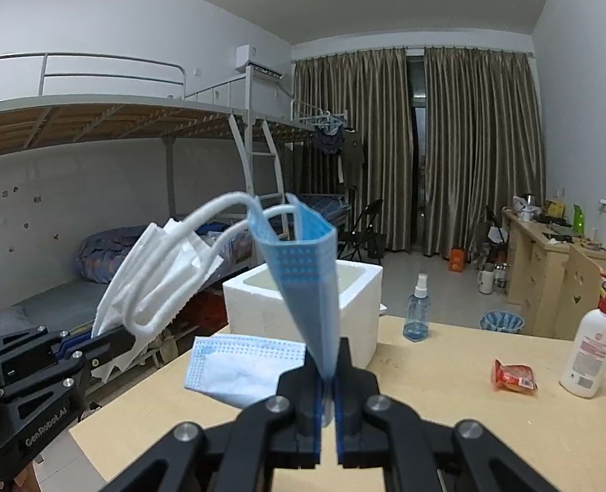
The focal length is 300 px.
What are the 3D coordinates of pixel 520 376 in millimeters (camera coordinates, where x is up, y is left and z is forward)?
(-194, -329, 332)

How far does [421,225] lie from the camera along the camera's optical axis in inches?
144.32

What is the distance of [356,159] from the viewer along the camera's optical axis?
11.471 feet

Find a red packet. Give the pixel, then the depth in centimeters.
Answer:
(515, 375), 33.4 centimeters

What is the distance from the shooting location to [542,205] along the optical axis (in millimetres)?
2578

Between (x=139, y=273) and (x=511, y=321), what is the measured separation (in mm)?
1845

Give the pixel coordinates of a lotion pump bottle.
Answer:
(591, 346)

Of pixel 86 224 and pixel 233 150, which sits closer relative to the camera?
pixel 86 224

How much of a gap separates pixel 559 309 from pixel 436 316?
1.18 metres

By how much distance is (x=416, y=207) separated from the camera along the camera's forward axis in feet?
12.01

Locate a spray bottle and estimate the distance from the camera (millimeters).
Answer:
(417, 312), 497 millimeters

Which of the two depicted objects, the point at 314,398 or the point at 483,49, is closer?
the point at 314,398

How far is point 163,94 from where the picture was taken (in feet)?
7.47

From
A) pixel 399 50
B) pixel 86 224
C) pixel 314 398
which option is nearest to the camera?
pixel 314 398

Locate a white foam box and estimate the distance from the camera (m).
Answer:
(355, 297), 0.360 m

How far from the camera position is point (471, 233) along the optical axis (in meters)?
3.09

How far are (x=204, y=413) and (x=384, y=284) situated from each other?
2.50 m

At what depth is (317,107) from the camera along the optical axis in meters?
3.49

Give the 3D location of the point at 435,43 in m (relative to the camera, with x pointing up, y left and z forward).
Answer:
(2.594, -1.579, 2.846)

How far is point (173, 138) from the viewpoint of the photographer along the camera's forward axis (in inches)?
95.97

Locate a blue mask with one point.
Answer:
(311, 287)

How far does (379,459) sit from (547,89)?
3760 millimetres

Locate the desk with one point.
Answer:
(447, 399)
